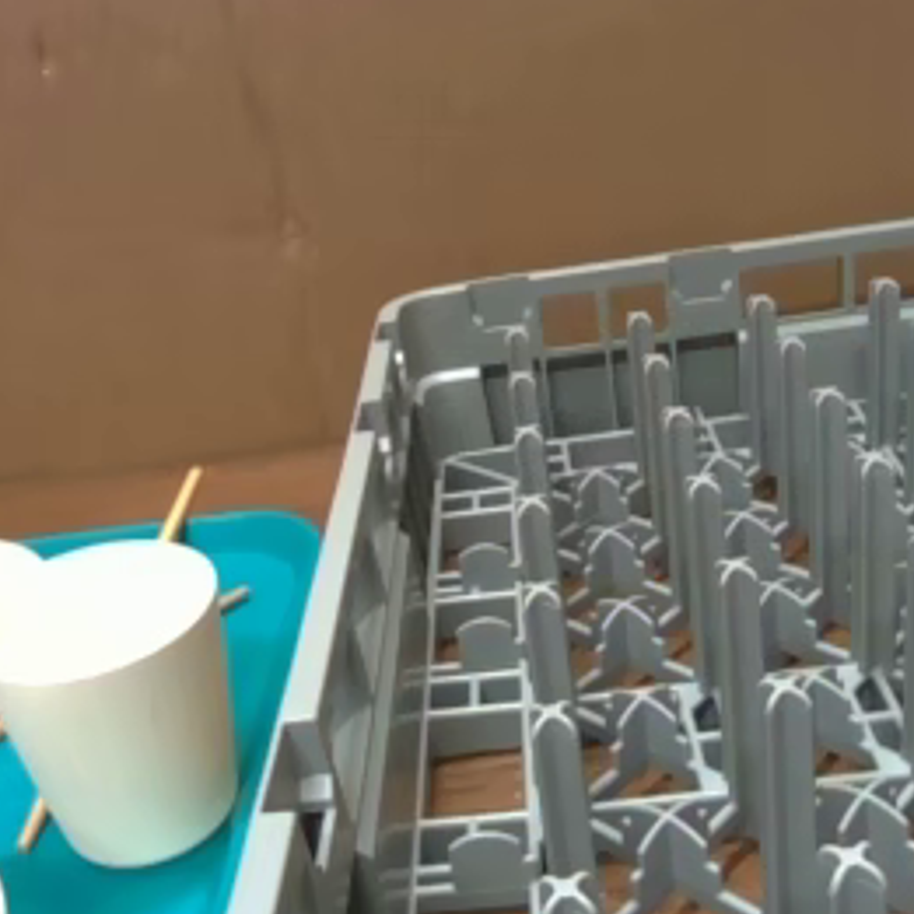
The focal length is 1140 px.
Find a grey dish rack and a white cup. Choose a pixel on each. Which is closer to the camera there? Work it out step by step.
Grey dish rack: at (786, 586), depth ≈ 43.4 cm
White cup: at (103, 667), depth ≈ 31.5 cm
Depths: 31.5 < 43.4
Answer: white cup
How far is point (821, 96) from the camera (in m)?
0.557
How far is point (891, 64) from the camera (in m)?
0.549
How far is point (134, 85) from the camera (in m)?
0.573
